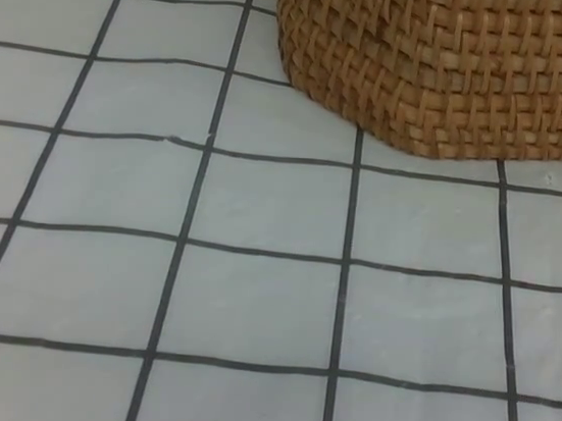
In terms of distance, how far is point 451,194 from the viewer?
29.0 cm

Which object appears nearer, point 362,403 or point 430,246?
point 362,403

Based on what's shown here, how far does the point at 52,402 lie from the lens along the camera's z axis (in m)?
0.235

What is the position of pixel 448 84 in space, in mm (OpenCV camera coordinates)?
(51, -38, 276)

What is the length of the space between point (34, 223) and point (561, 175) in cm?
16.6

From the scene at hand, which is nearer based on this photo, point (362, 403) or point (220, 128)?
point (362, 403)

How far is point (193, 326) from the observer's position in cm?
25.1

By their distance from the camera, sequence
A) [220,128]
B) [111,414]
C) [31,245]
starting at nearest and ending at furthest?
[111,414] → [31,245] → [220,128]

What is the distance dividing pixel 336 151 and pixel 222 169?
38mm

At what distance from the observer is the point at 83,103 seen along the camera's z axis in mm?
311

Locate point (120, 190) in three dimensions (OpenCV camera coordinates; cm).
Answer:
(-4.8, -0.6, 28.4)

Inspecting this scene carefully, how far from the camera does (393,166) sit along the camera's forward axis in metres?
0.297

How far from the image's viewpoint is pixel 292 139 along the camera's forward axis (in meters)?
0.304

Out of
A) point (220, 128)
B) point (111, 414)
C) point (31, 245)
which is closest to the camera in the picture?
point (111, 414)

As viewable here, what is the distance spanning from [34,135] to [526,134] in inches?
6.17

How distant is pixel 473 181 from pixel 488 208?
0.012 m

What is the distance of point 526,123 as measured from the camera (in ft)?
0.944

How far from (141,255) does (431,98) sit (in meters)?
0.099

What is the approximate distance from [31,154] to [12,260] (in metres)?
0.043

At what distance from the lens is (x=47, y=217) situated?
10.87 inches

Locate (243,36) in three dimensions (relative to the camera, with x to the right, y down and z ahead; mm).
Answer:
(-14, -64, 341)

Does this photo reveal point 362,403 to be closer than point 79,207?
Yes

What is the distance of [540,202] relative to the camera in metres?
0.289
